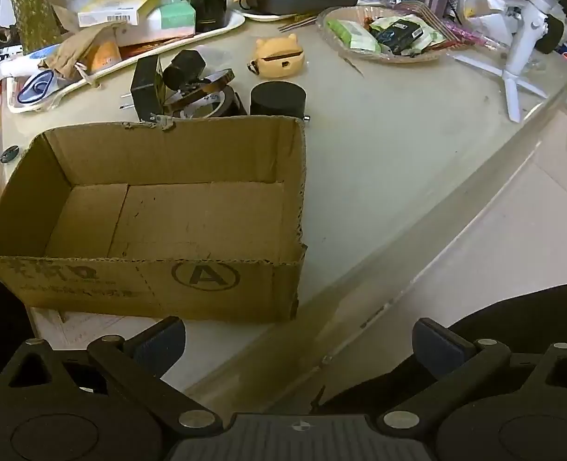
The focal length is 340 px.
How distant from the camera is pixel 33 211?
9.53 inches

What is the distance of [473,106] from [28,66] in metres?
0.721

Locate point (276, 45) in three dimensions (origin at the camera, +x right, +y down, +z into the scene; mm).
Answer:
(-11, -237, 403)

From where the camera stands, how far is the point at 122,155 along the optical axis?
0.906 ft

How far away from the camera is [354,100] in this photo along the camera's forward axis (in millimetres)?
418

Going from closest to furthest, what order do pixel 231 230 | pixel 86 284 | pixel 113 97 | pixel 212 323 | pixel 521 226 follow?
pixel 86 284
pixel 212 323
pixel 231 230
pixel 113 97
pixel 521 226

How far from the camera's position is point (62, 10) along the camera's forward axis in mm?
422

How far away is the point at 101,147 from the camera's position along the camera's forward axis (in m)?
0.268

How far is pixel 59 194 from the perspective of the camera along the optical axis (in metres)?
0.281

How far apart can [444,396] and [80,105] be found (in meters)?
0.511

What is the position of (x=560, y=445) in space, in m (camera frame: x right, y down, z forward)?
(0.047, 0.037, 0.037)

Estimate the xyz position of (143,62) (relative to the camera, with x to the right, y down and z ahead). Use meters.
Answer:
(-0.170, -0.202, 0.362)

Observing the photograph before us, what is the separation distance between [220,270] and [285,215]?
0.351ft

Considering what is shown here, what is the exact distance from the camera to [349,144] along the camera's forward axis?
0.364 meters

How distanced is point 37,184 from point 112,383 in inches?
10.33

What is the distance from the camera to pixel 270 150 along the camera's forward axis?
282 mm

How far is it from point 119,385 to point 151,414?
13mm

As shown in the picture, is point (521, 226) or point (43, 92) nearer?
point (43, 92)

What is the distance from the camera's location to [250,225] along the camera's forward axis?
0.283m

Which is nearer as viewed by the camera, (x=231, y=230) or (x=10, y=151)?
(x=231, y=230)

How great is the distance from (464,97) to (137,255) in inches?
19.28

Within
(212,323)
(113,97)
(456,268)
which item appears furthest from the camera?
(456,268)

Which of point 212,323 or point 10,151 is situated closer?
point 212,323
